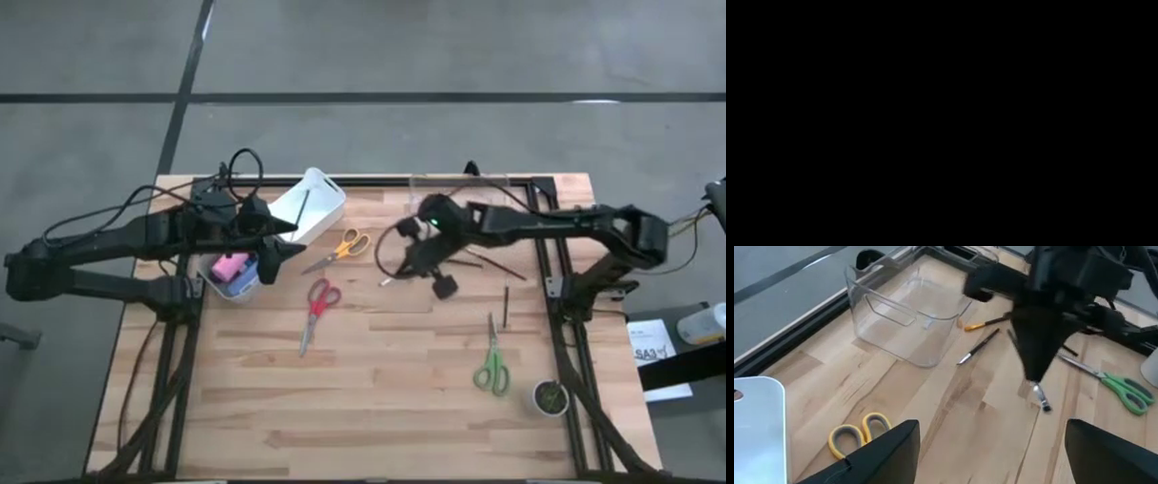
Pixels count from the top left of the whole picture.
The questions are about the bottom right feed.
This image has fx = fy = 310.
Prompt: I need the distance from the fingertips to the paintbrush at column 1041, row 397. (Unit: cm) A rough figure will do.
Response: 40 cm

